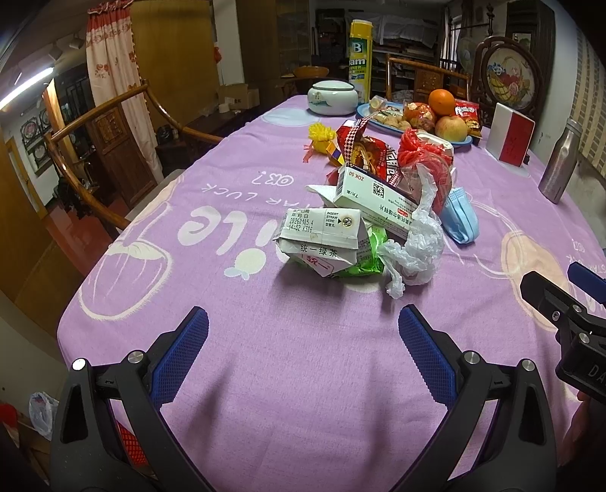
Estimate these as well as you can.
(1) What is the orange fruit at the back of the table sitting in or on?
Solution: A blue-rimmed plate of food
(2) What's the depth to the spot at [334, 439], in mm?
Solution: 115 mm
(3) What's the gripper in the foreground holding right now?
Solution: Nothing, it's open and empty
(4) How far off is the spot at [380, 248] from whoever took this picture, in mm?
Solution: 186 mm
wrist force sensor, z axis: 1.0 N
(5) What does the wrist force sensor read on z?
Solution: The wrist force sensor reads 1.0 N on the z axis.
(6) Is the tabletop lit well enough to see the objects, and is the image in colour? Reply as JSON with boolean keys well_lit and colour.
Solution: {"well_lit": true, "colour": true}
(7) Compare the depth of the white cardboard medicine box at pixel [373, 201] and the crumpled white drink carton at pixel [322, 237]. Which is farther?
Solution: the white cardboard medicine box
